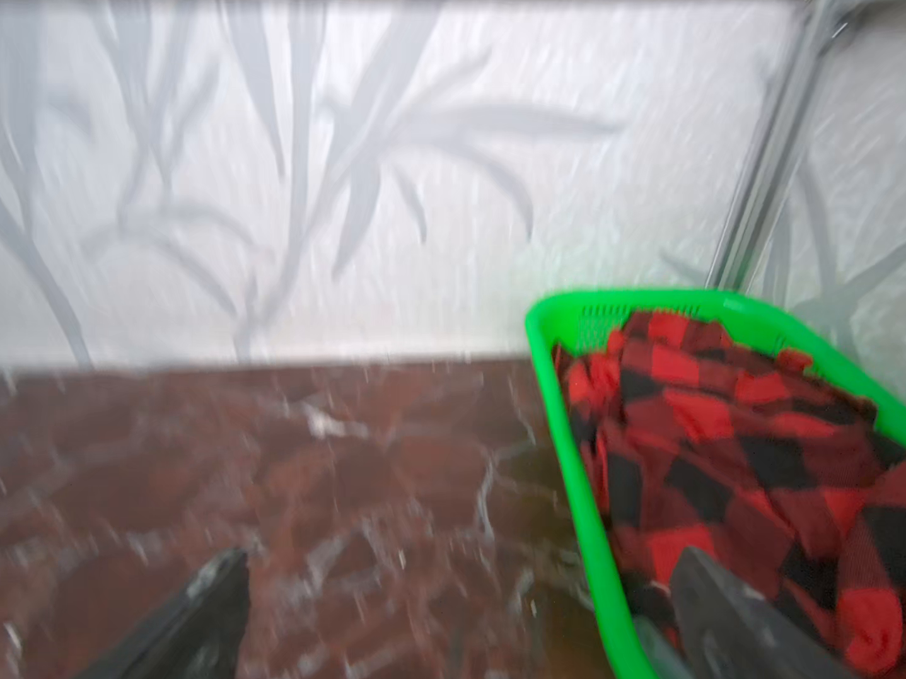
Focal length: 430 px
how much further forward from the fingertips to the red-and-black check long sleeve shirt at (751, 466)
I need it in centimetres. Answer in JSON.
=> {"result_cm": 17.0}
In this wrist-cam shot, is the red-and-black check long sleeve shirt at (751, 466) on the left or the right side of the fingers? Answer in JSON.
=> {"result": "right"}
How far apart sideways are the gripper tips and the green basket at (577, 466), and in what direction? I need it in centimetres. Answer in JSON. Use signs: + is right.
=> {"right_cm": 8.4}
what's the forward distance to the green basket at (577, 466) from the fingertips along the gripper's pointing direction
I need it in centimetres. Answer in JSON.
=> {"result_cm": 15.1}
